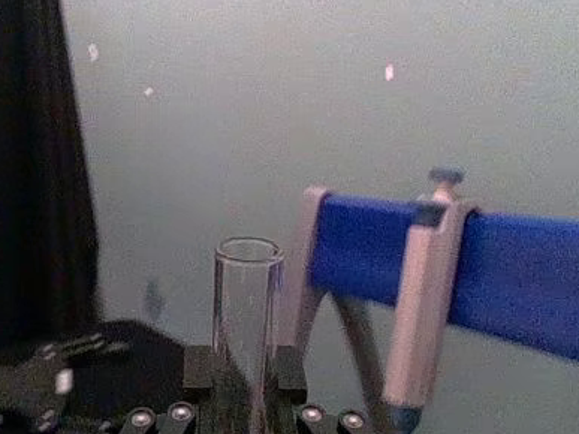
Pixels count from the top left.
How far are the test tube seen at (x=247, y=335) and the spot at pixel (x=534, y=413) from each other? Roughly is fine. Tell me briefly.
40 centimetres or so.
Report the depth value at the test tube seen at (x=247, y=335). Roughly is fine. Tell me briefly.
Roughly 14 centimetres.
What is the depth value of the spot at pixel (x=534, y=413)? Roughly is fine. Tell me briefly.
47 centimetres or so.
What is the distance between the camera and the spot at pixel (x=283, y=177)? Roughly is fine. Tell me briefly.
Roughly 65 centimetres.
